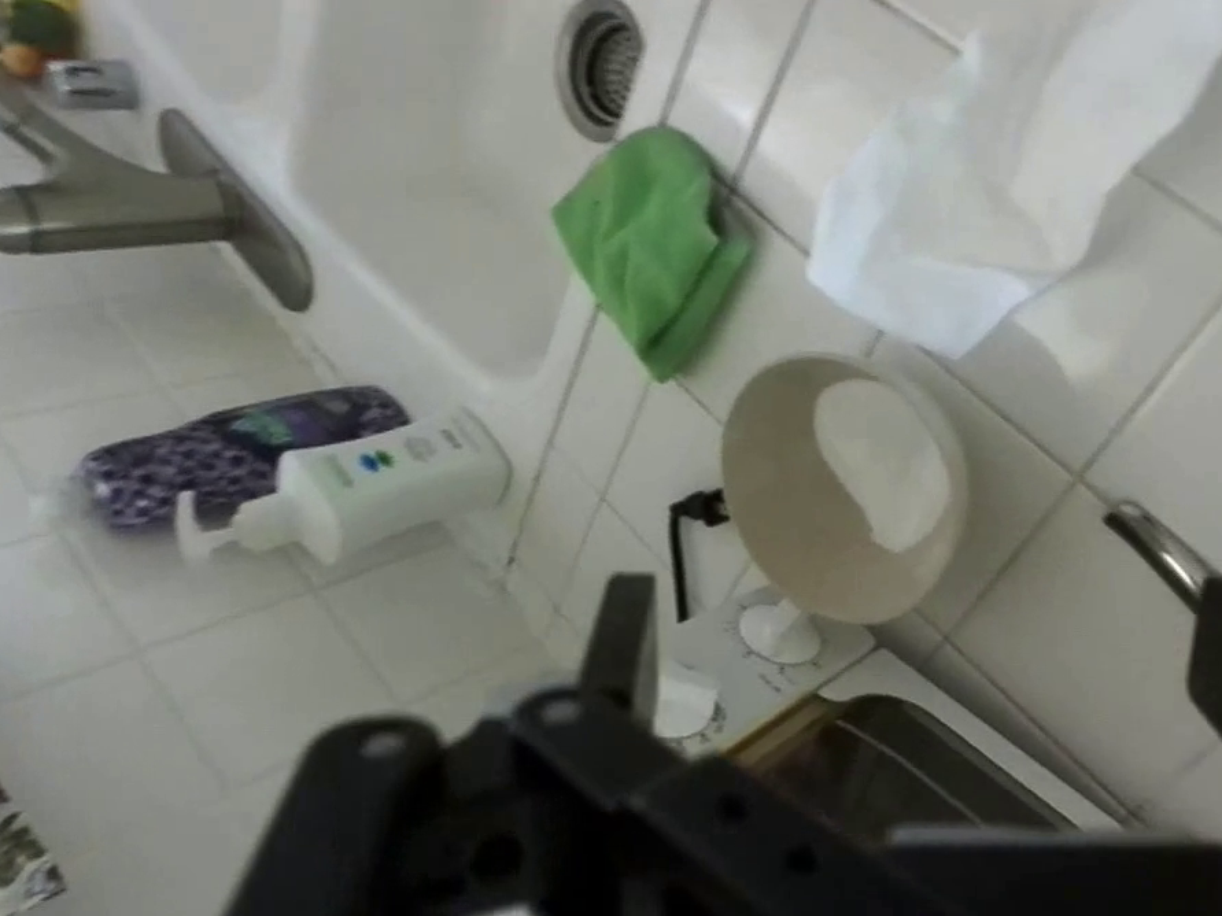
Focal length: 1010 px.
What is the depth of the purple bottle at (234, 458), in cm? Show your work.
Actual span: about 21.6 cm
Edges: (93, 502), (402, 408)
Span in pixels = sqrt((402 - 93)^2 + (502 - 408)^2) = 323 px
Depth = focal length * actual span / span in pixels = 1010 * 21.6 / 323 = 67.5 cm
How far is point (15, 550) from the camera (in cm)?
63.5
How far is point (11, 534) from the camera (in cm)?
64.2
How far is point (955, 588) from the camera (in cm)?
48.2
